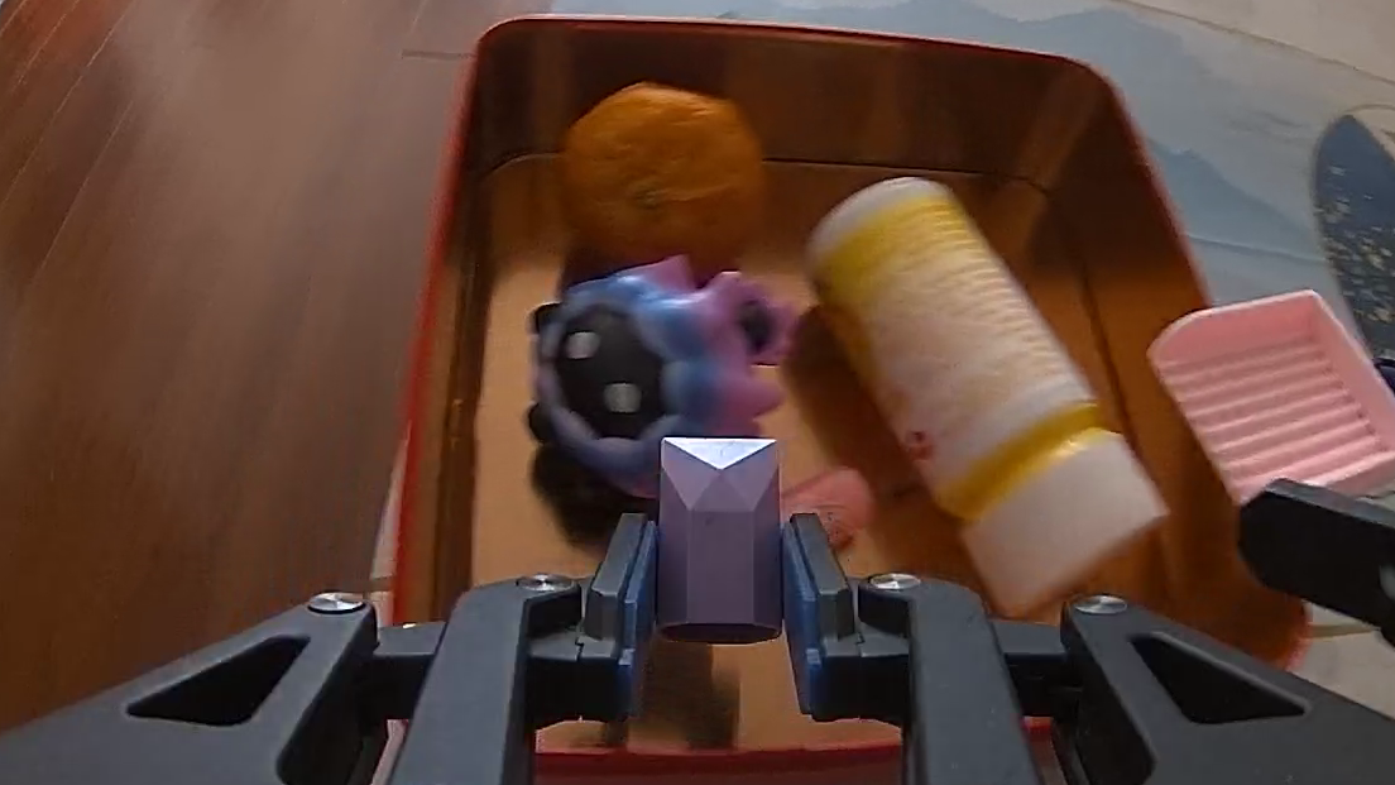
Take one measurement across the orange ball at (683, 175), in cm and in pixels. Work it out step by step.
Actual size ≈ 5.3 cm
Edge pixels: (555, 174), (767, 177)
Apparent size = sqrt((767 - 555)^2 + (177 - 174)^2) = 212 px
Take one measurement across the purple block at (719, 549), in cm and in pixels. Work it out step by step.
Actual size ≈ 3.3 cm
Edge pixels: (719, 438), (719, 642)
Apparent size = 642 - 438 = 204 px
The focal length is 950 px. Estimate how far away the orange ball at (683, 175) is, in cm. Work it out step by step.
Depth = focal length * actual size / apparent size = 950 * 5.3 / 212 = 23.8 cm
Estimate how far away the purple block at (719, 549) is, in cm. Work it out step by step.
Depth = focal length * actual size / apparent size = 950 * 3.3 / 204 = 15.4 cm
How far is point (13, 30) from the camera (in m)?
1.336
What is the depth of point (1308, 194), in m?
0.337
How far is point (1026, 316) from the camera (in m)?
0.215
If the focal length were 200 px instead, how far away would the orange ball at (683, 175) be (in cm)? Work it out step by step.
Depth = focal length * actual size / apparent size = 200 * 5.3 / 212 = 5.0 cm
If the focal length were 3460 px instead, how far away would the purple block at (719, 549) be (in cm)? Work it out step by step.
Depth = focal length * actual size / apparent size = 3460 * 3.3 / 204 = 56.0 cm
